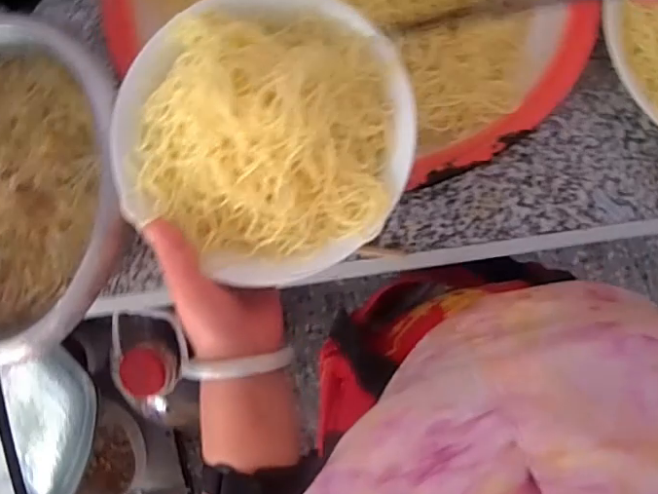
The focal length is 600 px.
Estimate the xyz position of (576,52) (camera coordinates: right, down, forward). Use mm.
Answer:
(208, -165, 457)

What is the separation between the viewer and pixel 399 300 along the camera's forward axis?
547 millimetres

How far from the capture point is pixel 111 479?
1.160 meters

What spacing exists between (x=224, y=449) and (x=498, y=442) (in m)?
0.195

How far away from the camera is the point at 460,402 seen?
27.2 cm

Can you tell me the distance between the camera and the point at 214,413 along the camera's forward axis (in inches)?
14.57

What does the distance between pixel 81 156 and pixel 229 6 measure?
17.7cm

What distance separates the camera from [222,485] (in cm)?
35.9

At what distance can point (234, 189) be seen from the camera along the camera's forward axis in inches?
14.10

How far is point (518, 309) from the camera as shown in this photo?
0.363 m

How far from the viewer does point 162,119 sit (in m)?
0.358

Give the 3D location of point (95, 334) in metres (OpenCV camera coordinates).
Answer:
(-0.489, 0.180, 1.181)

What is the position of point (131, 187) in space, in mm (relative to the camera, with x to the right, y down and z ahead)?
(-128, -39, 374)

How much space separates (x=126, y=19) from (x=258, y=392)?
34.7cm

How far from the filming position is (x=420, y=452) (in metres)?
0.258
